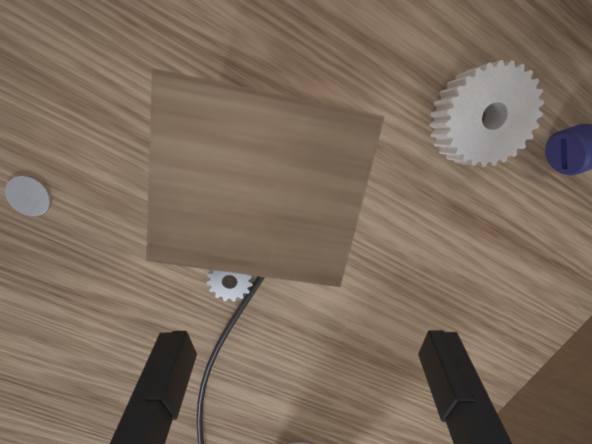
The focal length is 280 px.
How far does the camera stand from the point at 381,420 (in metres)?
0.200

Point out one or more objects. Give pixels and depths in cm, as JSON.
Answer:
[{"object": "block", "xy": [254, 179], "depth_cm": 7.4}, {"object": "coin", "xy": [28, 196], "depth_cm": 13.8}, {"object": "gear", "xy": [228, 285], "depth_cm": 15.5}]

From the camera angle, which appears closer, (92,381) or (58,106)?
(58,106)

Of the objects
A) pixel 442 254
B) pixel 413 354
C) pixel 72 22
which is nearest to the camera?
pixel 72 22

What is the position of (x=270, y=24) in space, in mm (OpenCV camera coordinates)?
(-11, -87, 123)

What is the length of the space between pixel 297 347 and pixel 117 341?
0.357ft

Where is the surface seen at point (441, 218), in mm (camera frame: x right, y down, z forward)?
(81, -2, 156)

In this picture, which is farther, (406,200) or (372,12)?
(406,200)

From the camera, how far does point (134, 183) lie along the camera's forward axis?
0.141 m

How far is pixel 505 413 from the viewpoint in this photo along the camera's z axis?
112.9cm

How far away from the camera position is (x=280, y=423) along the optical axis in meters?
0.196

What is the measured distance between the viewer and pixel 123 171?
0.139 metres

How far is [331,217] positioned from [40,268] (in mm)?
167

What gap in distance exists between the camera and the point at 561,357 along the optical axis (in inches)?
41.51

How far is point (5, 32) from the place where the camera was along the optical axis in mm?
119

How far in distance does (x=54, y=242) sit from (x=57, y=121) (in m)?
0.062

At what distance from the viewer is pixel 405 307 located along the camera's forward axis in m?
0.172

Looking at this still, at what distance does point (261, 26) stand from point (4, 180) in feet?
0.472
